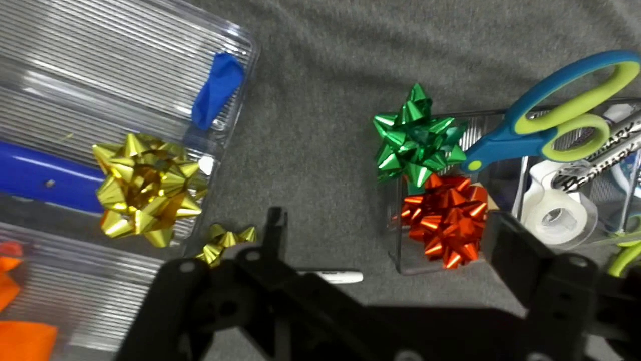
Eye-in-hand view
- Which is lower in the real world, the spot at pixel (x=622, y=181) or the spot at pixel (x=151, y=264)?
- The spot at pixel (x=622, y=181)
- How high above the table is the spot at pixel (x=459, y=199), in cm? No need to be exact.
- 7 cm
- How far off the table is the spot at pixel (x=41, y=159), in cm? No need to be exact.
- 5 cm
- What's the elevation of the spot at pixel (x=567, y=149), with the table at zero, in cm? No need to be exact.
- 5 cm
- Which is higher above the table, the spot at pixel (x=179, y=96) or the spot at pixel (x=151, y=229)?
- The spot at pixel (x=151, y=229)
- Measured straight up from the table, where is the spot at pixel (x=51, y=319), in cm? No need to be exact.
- 8 cm
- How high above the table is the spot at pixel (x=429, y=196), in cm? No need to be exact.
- 5 cm
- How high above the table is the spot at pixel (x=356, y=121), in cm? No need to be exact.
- 0 cm
